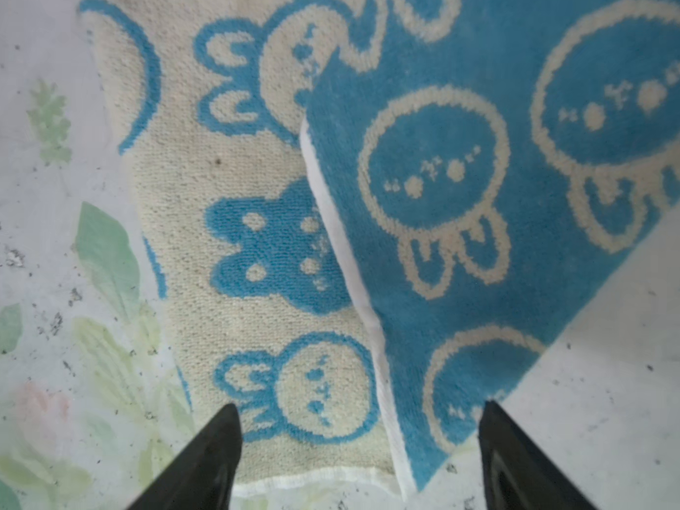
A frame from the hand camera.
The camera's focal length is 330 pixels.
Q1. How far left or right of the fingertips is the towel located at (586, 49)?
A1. right by 6.9 centimeters

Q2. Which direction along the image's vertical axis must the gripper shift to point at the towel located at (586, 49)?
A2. up

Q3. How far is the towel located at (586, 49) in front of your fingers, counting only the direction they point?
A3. 4.8 centimeters

